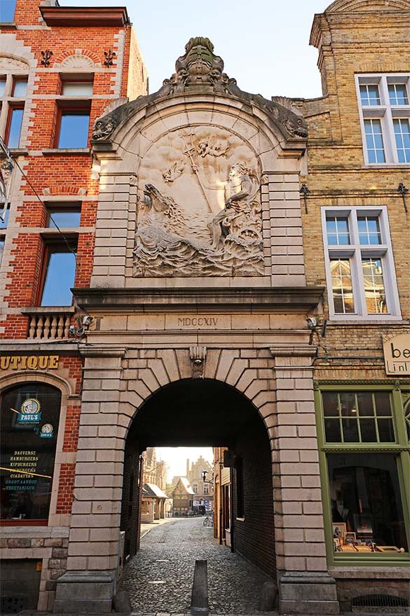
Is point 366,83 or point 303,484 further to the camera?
point 366,83

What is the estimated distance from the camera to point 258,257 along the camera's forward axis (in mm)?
10766

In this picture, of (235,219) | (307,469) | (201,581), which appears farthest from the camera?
(235,219)

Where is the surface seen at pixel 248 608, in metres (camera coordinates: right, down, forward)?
(0.83, 5.73, 8.98)

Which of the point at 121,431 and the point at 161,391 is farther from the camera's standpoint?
the point at 161,391

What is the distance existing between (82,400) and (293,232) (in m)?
5.97

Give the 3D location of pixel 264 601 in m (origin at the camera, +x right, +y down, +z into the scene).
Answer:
(1.11, 5.46, 8.75)

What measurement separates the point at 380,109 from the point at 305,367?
717 centimetres

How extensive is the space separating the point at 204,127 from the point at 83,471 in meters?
8.63

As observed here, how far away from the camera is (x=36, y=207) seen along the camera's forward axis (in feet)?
38.0

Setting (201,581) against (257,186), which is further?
(257,186)

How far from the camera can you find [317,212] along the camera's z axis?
11.2 m

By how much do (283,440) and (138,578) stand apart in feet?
20.1

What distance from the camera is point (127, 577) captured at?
40.2ft

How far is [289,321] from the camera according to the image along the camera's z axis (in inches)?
401

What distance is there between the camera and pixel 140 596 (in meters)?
10.1

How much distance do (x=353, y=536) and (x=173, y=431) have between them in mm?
8551

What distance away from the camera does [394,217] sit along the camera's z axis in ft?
36.4

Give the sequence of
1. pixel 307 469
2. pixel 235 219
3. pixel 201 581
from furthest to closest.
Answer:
pixel 235 219, pixel 307 469, pixel 201 581

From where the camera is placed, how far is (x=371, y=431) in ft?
31.9

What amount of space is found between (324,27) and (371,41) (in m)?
1.34

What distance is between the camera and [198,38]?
12.6 m

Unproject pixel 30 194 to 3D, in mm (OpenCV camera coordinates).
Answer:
(-4341, -2816, 11695)
